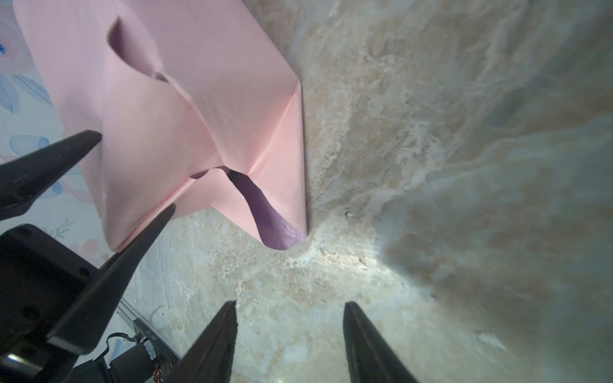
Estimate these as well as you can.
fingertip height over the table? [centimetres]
Roughly 5 centimeters.
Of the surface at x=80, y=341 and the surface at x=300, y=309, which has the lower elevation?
The surface at x=300, y=309.
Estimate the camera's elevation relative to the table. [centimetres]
Roughly 11 centimeters.
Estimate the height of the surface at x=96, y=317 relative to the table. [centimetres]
Roughly 10 centimeters.
